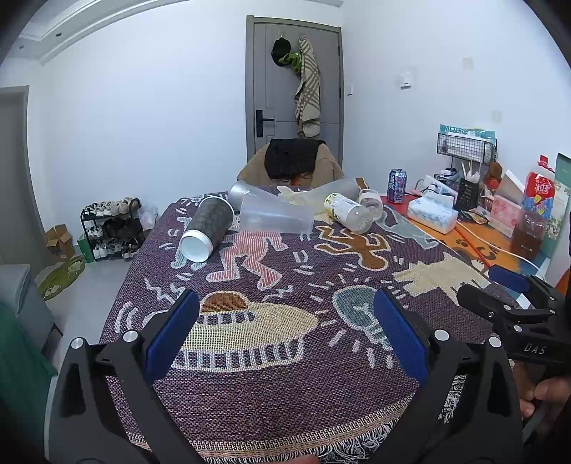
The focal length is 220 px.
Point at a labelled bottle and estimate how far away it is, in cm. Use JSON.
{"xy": [342, 208], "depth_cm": 49.1}
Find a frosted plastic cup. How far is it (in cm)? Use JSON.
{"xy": [262, 213], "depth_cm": 46.6}
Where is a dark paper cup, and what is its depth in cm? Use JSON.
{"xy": [213, 218], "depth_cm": 41.0}
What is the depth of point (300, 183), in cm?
115.6
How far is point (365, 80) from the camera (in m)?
1.360
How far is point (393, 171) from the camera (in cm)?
66.3
